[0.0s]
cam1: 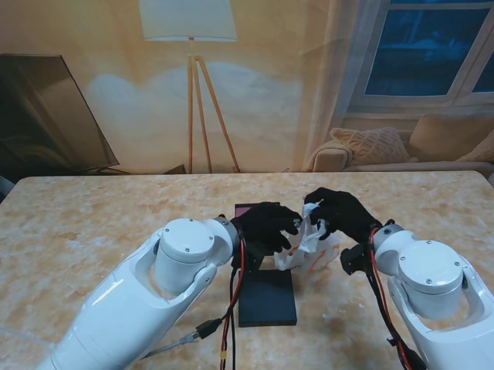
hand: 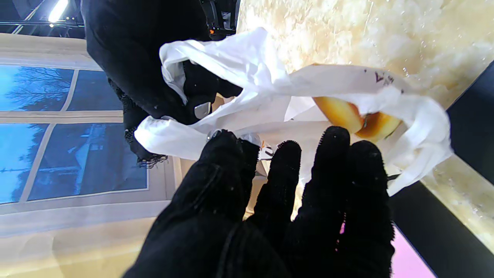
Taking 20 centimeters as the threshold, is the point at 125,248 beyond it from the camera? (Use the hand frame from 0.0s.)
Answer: yes
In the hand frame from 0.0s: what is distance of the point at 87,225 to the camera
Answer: 42.3 centimeters
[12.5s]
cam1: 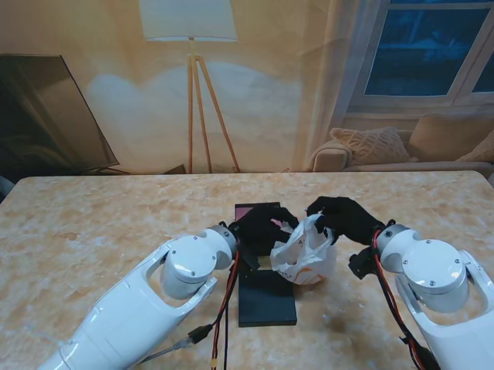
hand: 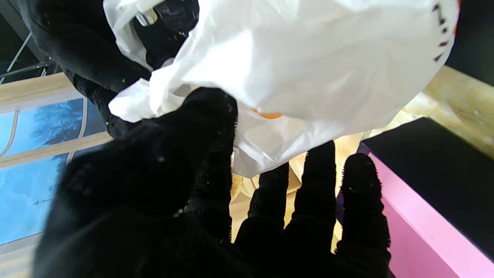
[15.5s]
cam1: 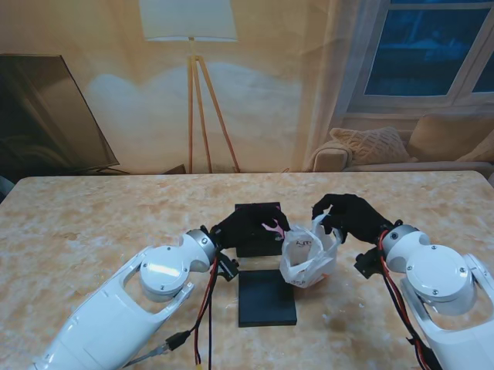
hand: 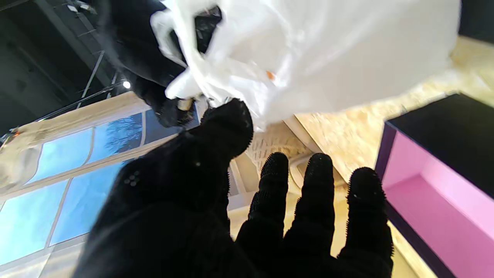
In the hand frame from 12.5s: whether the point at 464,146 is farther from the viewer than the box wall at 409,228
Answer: no
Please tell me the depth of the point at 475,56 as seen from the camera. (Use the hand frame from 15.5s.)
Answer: 16.9 centimeters
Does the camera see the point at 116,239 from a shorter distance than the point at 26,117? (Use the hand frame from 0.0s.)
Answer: yes
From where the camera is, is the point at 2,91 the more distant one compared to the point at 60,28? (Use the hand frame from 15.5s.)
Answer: no
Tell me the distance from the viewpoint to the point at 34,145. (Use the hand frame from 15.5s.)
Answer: 101.2 centimeters
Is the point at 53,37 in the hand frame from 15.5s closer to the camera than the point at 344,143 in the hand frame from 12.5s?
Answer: no
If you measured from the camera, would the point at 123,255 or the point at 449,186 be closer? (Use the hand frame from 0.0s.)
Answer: the point at 449,186
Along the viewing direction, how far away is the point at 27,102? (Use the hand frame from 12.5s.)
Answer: 81.0 centimeters
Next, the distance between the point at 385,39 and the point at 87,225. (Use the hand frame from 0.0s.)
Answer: 59.7 centimeters
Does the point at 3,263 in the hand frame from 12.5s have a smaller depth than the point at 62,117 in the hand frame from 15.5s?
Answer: yes
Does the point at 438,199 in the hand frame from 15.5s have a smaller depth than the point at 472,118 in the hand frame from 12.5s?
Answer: no
